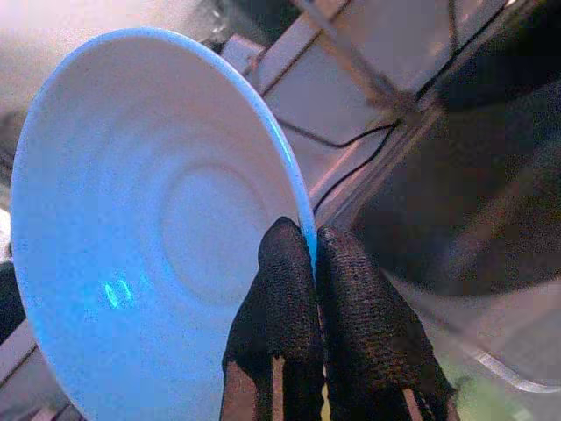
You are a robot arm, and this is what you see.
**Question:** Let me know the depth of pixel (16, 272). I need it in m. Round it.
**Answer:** 0.16

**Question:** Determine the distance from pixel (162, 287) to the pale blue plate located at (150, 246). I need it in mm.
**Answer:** 21

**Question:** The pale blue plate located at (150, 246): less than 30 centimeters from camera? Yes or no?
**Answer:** yes

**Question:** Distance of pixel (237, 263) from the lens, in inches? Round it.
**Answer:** 6

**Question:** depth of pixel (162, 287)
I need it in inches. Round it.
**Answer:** 7

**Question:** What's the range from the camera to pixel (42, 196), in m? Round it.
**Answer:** 0.16

